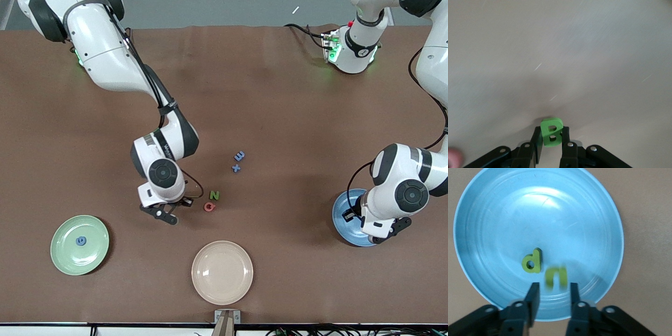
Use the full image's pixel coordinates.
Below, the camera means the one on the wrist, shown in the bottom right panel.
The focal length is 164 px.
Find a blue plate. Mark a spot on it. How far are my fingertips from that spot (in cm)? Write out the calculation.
Where the fingertips would meet: at (553, 298), depth ≈ 16.4 cm
Blue plate: at (512, 209), depth ≈ 19.9 cm
Ahead = object depth − fingertip depth = 19.9 − 16.4 = 3.5 cm
Right of the fingertips ≈ -5.3 cm
Down from the fingertips ≈ -9.5 cm
Total distance = √(ahead² + right² + down²) = √(3.5² + (-5.3)² + (-9.5)²) = 11.4 cm
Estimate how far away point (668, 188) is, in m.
0.18
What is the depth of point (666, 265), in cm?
20.3
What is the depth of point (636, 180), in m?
0.18
